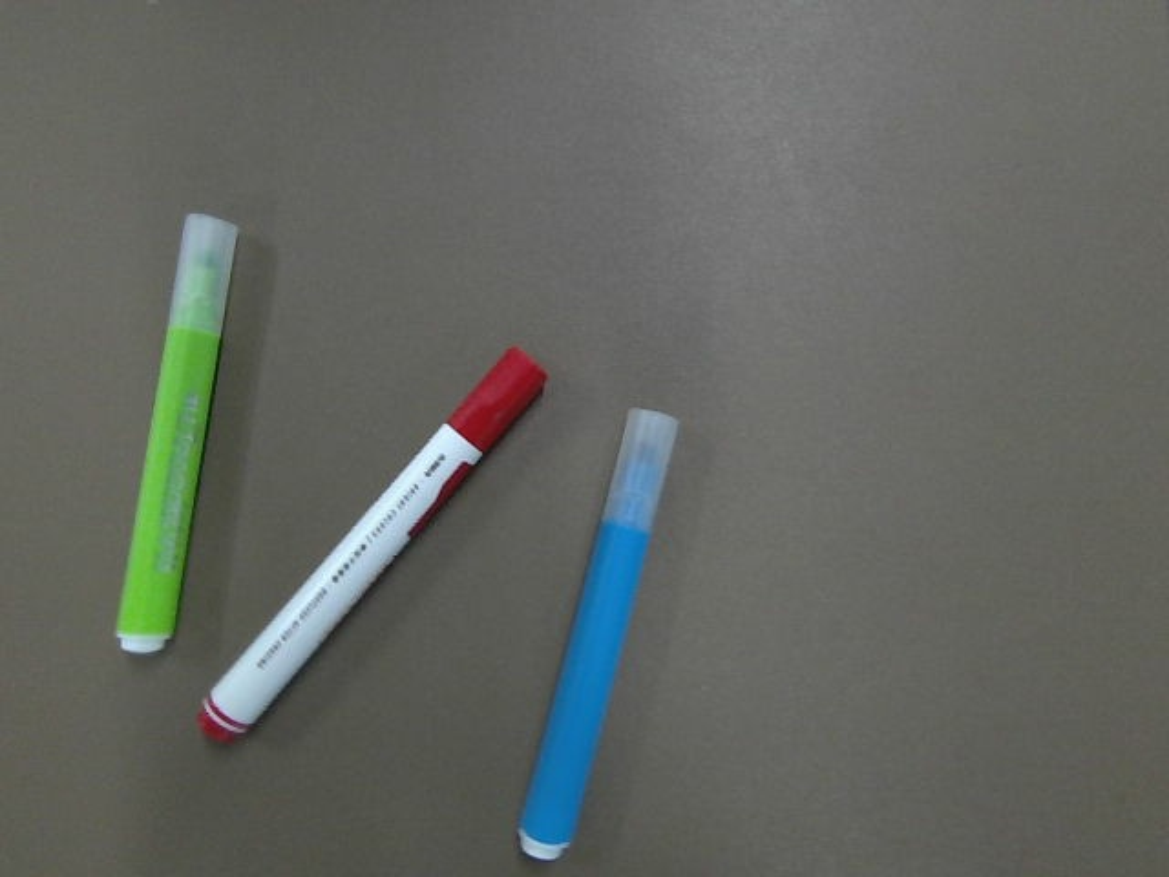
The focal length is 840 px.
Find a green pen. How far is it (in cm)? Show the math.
Position in the image: (152, 589)
Opposite edges: (141, 654), (213, 217)
Span in the image = sqrt((213 - 141)^2 + (654 - 217)^2) = 443 px
Physical span: about 13.3 cm
Depth = focal length * physical span / span in the image = 840 * 13.3 / 443 = 25.2 cm
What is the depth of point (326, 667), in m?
0.26
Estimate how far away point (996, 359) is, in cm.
26.1
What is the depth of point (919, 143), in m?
0.27
